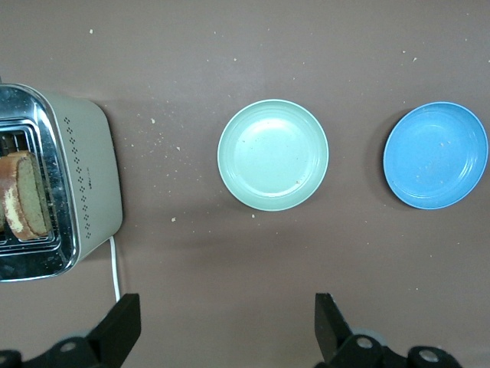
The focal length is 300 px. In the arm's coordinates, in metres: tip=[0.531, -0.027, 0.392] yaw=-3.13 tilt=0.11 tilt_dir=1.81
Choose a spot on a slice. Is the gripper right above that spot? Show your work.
Slice: pixel (24, 205)
Spot straight below the gripper: (236, 179)
Offset right in the image ≈ -0.238 m
Offset up in the image ≈ 0.011 m (measured in the arm's xy plane; from this camera angle, the point appears below the landing spot)
Image right, in the arm's axes = (cos(yaw), sin(yaw)) = (cos(-3.13), sin(-3.13)) = (-1.000, -0.012)
Image up, in the arm's axes = (-sin(yaw), cos(yaw)) = (0.012, -1.000)
Move = offset right × image right + offset up × image up = -0.238 × (-1.000, -0.012) + 0.011 × (0.012, -1.000) = (0.238, -0.008) m
New position = tip + move = (0.531, -0.027) + (0.238, -0.008) = (0.769, -0.035) m
Length of the move = √(0.238² + (-0.008)²) = 0.238 m
Lined up (within 0.02 m)? 0.238 ≥ 0.02, so no
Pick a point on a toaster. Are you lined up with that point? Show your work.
Toaster: pixel (63, 129)
Spot straight below the gripper: (236, 179)
Offset right in the image ≈ -0.216 m
Offset up in the image ≈ 0.095 m
Image right, in the arm's axes = (cos(yaw), sin(yaw)) = (cos(-3.13), sin(-3.13)) = (-1.000, -0.012)
Image up, in the arm's axes = (-sin(yaw), cos(yaw)) = (0.012, -1.000)
Move = offset right × image right + offset up × image up = -0.216 × (-1.000, -0.012) + 0.095 × (0.012, -1.000) = (0.217, -0.092) m
New position = tip + move = (0.531, -0.027) + (0.217, -0.092) = (0.748, -0.119) m
Length of the move = √(0.217² + (-0.092)²) = 0.236 m
Lined up (within 0.02 m)? 0.236 ≥ 0.02, so no
